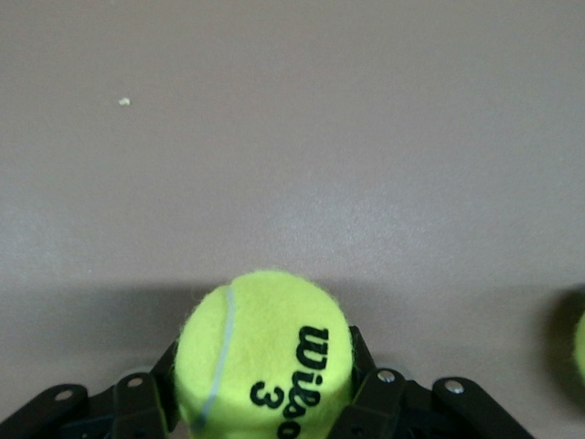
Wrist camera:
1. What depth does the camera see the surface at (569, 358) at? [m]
0.170 meters.
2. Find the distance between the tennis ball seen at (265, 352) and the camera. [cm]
10.5 centimeters.
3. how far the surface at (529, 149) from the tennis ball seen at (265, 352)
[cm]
17.4 centimeters.
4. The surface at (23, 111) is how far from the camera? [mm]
184 millimeters.
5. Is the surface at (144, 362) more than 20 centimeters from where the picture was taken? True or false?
False.
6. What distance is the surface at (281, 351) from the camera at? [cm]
10.5 centimeters.
